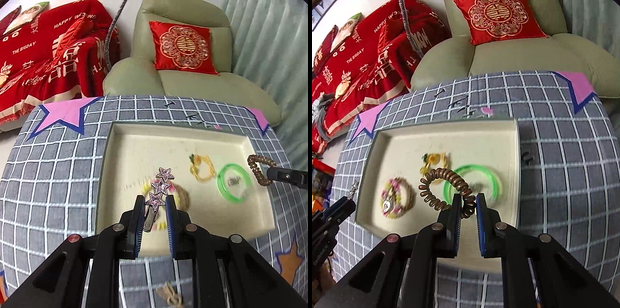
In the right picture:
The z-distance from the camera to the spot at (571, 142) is 0.195 metres.
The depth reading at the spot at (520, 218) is 0.176 metres.
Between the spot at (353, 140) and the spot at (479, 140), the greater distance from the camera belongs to the spot at (353, 140).
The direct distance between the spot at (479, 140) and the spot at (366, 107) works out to 1.008 metres.
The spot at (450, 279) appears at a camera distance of 0.160 metres.
